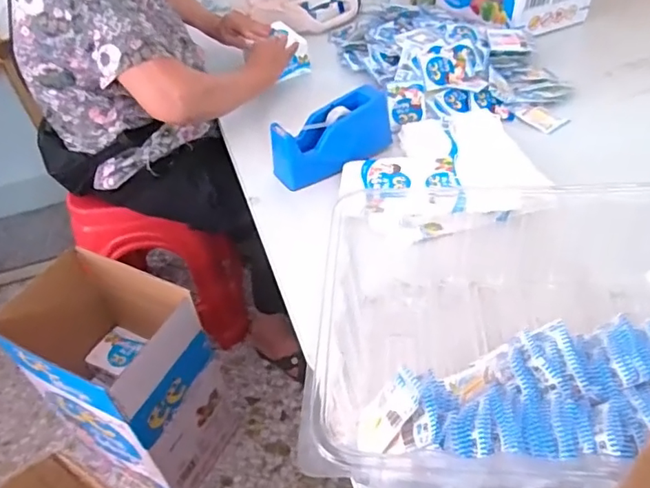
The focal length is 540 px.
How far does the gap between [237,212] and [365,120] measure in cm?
39.4

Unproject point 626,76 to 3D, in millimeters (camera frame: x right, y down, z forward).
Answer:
(622, -344, 1105)

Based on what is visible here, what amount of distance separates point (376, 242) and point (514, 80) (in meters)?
0.561

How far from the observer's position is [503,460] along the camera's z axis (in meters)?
0.442

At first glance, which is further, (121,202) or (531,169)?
(121,202)

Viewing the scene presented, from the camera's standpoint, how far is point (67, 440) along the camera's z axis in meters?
1.345

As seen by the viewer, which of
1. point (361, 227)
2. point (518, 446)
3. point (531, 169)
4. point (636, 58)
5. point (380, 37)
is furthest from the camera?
point (636, 58)

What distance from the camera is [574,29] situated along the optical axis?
1.318 meters

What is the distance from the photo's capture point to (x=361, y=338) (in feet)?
2.099

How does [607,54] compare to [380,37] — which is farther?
[607,54]

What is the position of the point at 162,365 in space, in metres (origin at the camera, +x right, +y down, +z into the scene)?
(-0.293, 0.218, 0.963)

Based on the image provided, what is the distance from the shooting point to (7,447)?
134.0 centimetres

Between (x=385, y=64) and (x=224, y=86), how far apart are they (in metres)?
0.339

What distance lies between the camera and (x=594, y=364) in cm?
51.8

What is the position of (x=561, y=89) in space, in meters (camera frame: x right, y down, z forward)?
(0.445, -0.291, 1.008)

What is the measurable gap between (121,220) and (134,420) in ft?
1.584

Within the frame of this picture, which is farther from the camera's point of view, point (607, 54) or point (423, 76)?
point (607, 54)

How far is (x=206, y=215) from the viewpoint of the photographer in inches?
43.67

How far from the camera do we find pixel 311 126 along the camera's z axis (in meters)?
0.883

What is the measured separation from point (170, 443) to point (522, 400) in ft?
2.550

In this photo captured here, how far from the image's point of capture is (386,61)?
3.527ft

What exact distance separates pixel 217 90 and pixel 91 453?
36.74 inches

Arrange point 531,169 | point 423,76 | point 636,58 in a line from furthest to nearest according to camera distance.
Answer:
point 636,58
point 423,76
point 531,169
